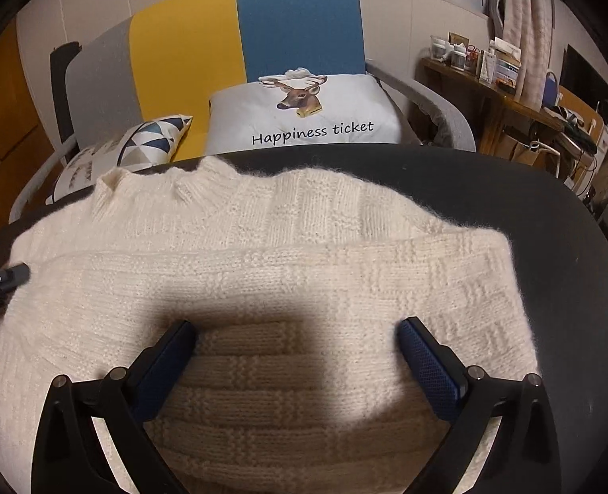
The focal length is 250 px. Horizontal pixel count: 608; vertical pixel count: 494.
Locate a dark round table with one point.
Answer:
(558, 223)

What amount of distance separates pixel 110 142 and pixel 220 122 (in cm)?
38.1

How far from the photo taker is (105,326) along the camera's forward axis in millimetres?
100

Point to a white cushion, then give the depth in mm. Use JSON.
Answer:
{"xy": [307, 109], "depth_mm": 506}

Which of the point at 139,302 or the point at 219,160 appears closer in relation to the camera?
the point at 139,302

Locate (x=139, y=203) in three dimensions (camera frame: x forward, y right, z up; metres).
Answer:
(0.165, -0.134, 0.036)

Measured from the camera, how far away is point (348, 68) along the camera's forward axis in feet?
2.037

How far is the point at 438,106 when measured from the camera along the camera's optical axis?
14.76 inches

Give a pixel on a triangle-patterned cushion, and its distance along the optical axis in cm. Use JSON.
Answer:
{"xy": [140, 144], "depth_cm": 49.5}

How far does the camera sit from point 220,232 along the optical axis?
0.146m

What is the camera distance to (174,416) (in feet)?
0.248

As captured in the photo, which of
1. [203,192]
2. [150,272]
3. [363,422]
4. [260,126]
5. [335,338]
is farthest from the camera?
[260,126]

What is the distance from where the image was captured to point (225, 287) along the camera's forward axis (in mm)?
117

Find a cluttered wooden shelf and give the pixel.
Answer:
(494,88)

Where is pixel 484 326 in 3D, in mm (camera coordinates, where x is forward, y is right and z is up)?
(90, 88, -38)

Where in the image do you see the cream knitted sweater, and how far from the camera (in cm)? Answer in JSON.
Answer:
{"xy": [259, 288], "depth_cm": 11.6}

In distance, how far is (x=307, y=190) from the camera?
0.532 ft

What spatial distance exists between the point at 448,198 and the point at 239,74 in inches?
28.40

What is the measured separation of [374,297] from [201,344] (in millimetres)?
84

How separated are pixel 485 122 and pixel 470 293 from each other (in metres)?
0.927

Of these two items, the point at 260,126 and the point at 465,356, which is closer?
the point at 465,356

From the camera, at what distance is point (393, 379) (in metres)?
0.086
